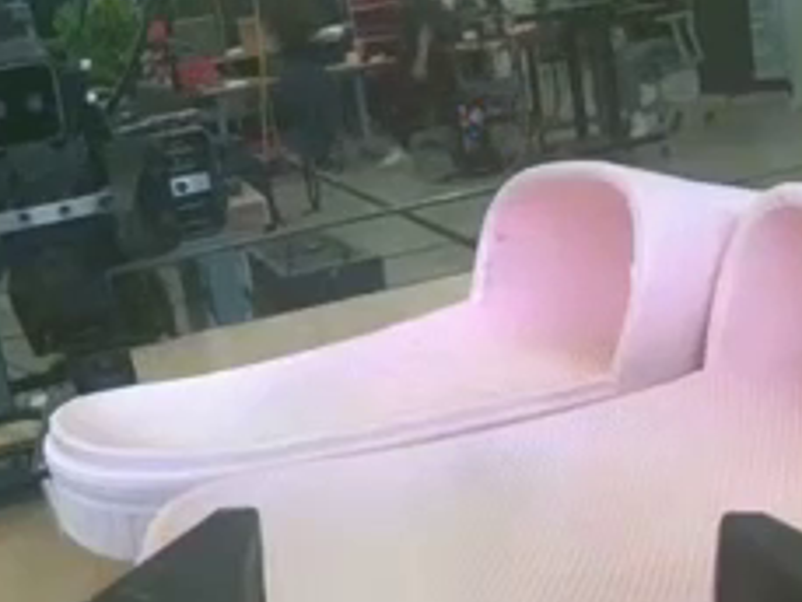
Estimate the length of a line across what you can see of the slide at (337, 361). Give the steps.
Real span: about 15.7 cm
Edge pixels: (48, 457), (729, 232)
Span in pixels = sqrt((729 - 48)^2 + (457 - 232)^2) = 717 px
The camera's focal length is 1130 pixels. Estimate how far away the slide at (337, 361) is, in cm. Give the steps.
Depth = focal length * real span / span in pixels = 1130 * 15.7 / 717 = 24.7 cm
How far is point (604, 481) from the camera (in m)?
0.200
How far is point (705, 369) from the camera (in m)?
0.235
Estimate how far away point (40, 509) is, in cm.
74.1
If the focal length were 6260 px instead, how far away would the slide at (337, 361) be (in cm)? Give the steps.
Depth = focal length * real span / span in pixels = 6260 * 15.7 / 717 = 137.1 cm
